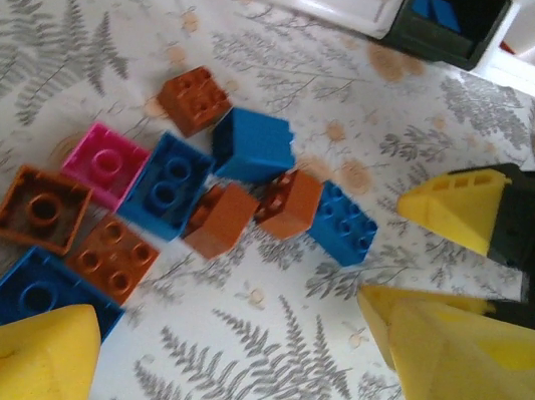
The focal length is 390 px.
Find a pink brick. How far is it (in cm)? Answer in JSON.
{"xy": [106, 161], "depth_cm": 19.2}
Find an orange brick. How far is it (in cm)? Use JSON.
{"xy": [223, 213], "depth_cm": 19.7}
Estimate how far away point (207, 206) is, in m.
0.203
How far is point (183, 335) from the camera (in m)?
0.198
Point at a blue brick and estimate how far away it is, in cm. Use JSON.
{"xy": [163, 197], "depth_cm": 20.0}
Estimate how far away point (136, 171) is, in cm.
19.7
